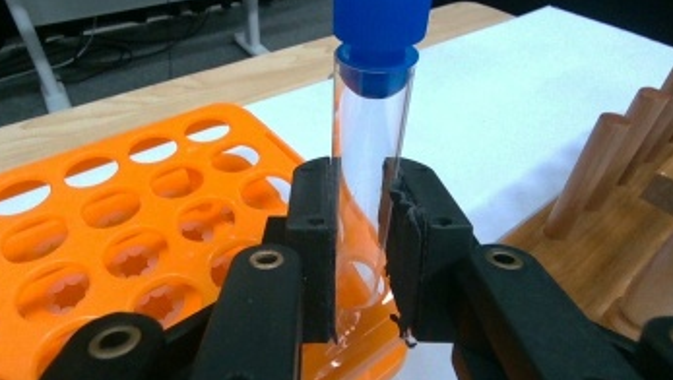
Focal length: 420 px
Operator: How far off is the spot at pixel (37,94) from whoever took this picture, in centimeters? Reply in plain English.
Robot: The z-distance from the camera to the spot at pixel (37,94) is 142.0 cm.
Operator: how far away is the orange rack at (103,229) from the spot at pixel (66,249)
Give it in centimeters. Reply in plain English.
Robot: In the real scene, the spot at pixel (66,249) and the orange rack at (103,229) are separated by 1.1 cm, point to point.
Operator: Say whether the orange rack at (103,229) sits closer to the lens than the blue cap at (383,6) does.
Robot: no
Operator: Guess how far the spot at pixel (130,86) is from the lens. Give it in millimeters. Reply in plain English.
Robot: Along the camera's viewing axis, the spot at pixel (130,86) is 1486 mm out.
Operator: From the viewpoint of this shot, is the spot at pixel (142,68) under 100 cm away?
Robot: no
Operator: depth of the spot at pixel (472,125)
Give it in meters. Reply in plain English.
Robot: Looking through the camera, the spot at pixel (472,125) is about 0.270 m away.
